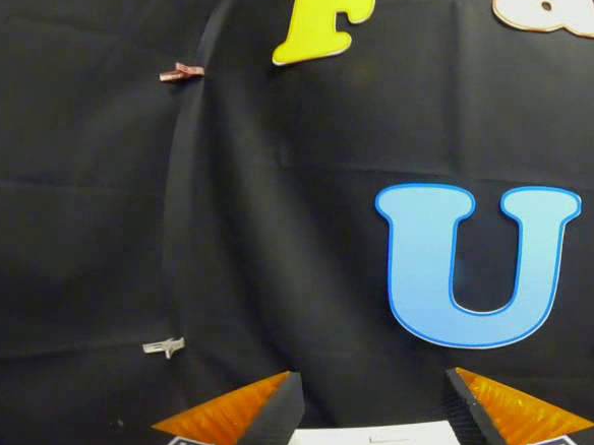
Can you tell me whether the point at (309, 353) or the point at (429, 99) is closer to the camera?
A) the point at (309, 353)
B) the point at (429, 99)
B
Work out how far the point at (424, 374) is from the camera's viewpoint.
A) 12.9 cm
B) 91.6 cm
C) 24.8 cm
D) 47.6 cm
D
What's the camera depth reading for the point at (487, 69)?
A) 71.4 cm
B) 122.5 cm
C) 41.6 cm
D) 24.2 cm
C
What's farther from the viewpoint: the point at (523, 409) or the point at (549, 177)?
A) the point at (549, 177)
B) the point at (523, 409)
A
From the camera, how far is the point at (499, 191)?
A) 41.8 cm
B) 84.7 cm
A
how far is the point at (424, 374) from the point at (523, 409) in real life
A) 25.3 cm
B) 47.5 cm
B
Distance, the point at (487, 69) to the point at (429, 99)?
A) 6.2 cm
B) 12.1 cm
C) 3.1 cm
B
